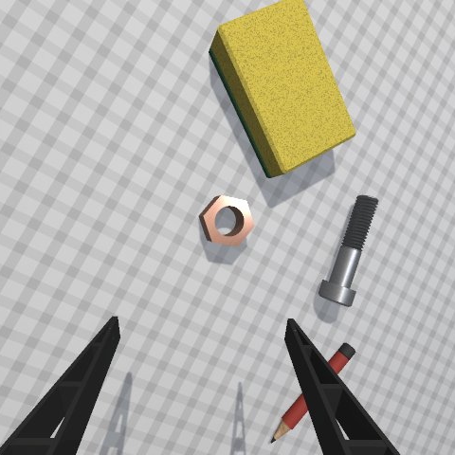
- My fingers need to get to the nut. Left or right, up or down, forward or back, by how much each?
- right: 2.5 centimeters, up: 1.9 centimeters, forward: 7.9 centimeters
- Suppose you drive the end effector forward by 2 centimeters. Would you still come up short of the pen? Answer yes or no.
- yes
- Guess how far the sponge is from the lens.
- approximately 17.4 centimeters
